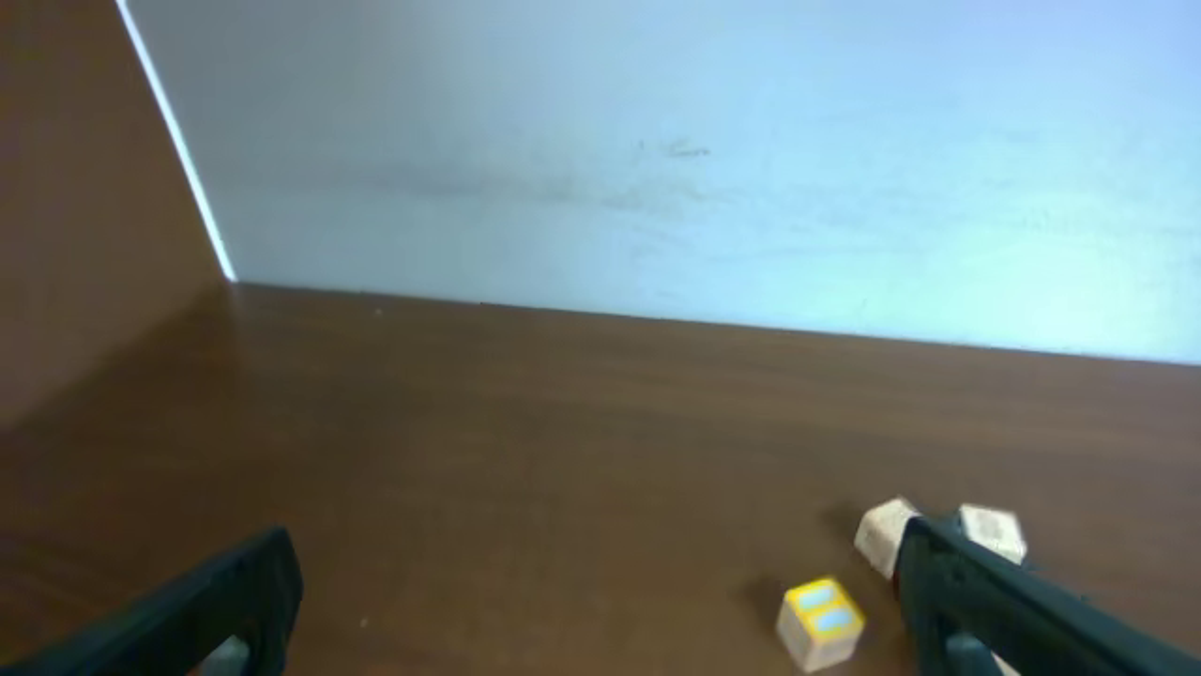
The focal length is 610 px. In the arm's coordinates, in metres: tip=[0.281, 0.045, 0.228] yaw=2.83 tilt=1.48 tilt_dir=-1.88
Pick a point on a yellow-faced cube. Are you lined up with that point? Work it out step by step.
Yellow-faced cube: at (820, 622)
Going straight down, the gripper lands: below the picture
Offset right in the picture ≈ 0.114 m
Offset up in the picture ≈ 0.128 m
Picture right, in the arm's axes = (cos(yaw), sin(yaw)) = (cos(2.83), sin(2.83)) = (-0.952, 0.307)
Picture up, in the arm's axes = (-sin(yaw), cos(yaw)) = (-0.307, -0.952)
Move = offset right × picture right + offset up × picture up = 0.114 × (-0.952, 0.307) + 0.128 × (-0.307, -0.952) = (-0.148, -0.087) m
Goal = tip + move = (0.281, 0.045) + (-0.148, -0.087) = (0.133, -0.042) m
Distance to move = √((-0.148)² + (-0.087)²) = 0.172 m
Lined up (within 0.02 m)? 0.172 ≥ 0.02, so no
